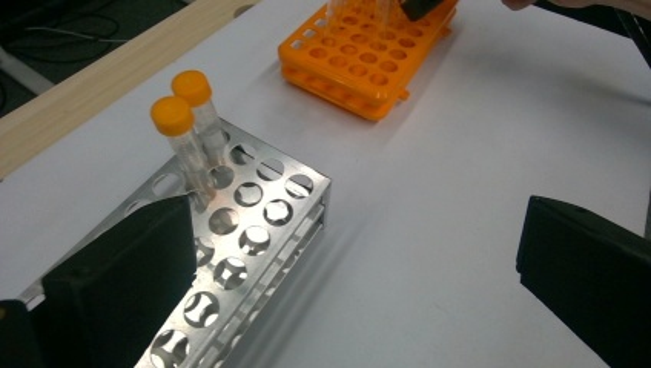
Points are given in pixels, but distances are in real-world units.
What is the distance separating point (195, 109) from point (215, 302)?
0.11m

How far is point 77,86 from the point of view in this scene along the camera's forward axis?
0.38m

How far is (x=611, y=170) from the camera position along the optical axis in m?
0.34

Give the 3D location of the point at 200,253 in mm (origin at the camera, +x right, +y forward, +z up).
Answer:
(-73, 194, -41)

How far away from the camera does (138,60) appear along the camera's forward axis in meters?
0.41

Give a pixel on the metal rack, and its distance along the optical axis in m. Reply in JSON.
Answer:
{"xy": [263, 230], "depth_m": 0.204}

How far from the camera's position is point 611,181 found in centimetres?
32.9

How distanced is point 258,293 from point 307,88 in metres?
0.22

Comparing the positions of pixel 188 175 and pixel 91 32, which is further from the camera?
pixel 91 32

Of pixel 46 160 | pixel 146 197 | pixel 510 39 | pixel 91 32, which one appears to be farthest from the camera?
pixel 91 32

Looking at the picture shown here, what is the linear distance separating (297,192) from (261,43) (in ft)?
0.86

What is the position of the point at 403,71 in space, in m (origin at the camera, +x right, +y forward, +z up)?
(0.075, 0.323, 0.110)

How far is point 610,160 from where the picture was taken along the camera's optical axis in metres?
0.34

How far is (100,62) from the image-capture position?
40.5cm

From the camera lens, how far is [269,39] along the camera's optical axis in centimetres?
41.0

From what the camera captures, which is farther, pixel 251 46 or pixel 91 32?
pixel 91 32

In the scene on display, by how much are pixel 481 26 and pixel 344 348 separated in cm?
43.6

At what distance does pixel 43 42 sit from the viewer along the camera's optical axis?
1360 mm
